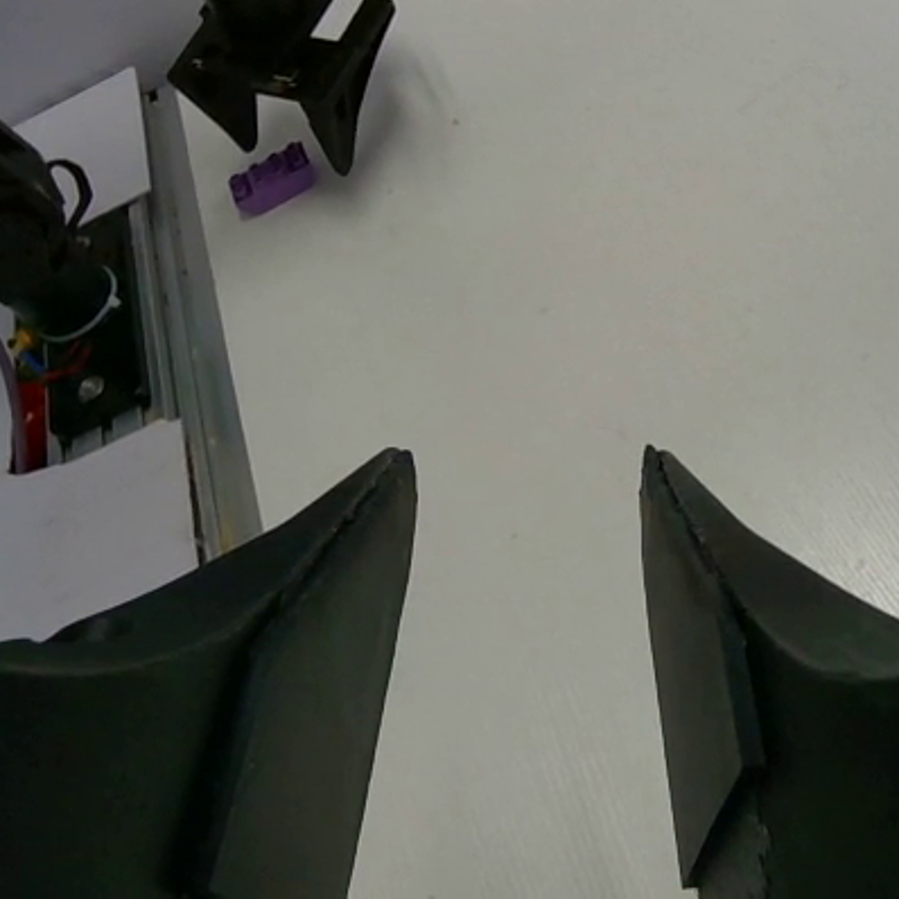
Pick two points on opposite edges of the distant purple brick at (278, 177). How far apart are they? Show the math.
True size ≈ 6.4 cm
Endpoints: (233, 202), (311, 160)
Size in pixels = sqrt((311 - 233)^2 + (202 - 160)^2) = 89 px
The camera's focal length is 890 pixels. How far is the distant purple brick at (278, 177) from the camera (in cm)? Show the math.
Distance = focal length * true size / size in pixels = 890 * 6.4 / 89 = 64.0 cm
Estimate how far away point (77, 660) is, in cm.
6.1
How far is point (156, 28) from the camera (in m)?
0.811
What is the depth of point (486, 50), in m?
0.694
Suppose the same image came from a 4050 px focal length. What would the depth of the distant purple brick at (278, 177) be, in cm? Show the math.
Distance = focal length * true size / size in pixels = 4050 * 6.4 / 89 = 291.2 cm
